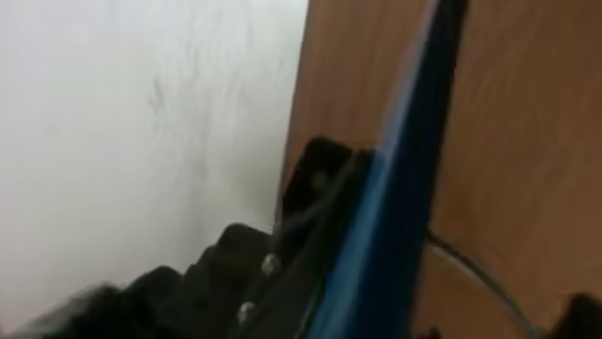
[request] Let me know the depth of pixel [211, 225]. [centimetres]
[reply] Roughly 73.7 cm.
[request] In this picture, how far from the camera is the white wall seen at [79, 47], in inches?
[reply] Roughly 17.9 in.
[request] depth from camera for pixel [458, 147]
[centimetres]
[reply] Roughly 45.2 cm.
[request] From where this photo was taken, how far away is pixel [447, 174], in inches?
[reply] Roughly 18.7 in.
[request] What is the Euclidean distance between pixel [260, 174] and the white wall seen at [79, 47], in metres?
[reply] Roughly 0.324 m.
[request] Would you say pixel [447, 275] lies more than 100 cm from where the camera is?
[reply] No.
